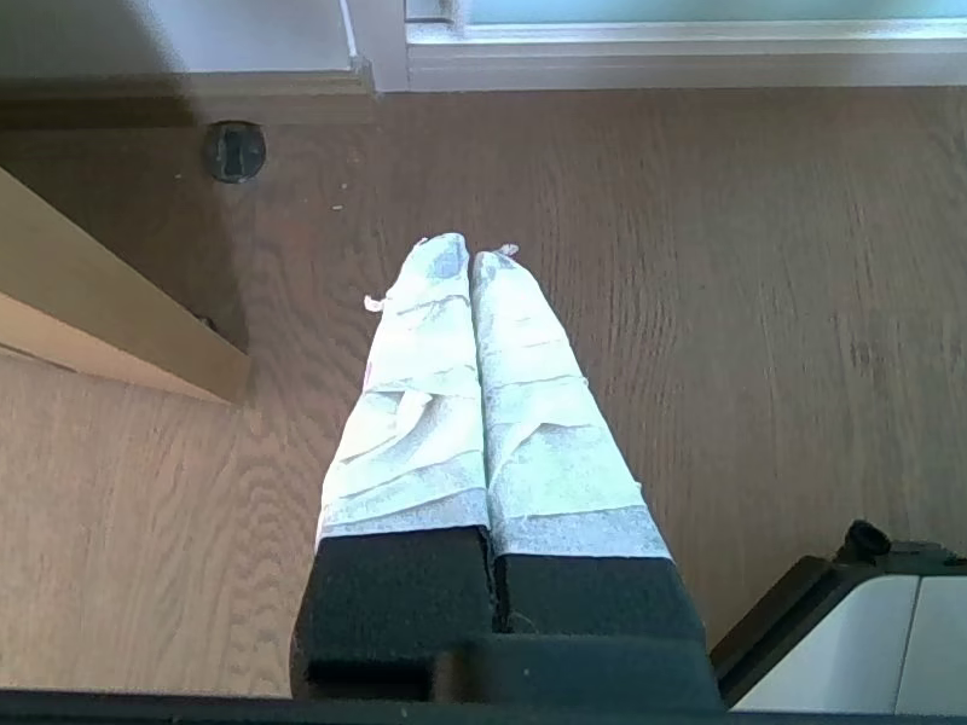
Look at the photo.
10 centimeters of clearance, enough for the round floor stop located at 232,152?
Yes.

Report the depth value at the round floor stop located at 232,152. I need it in cm.
76.1

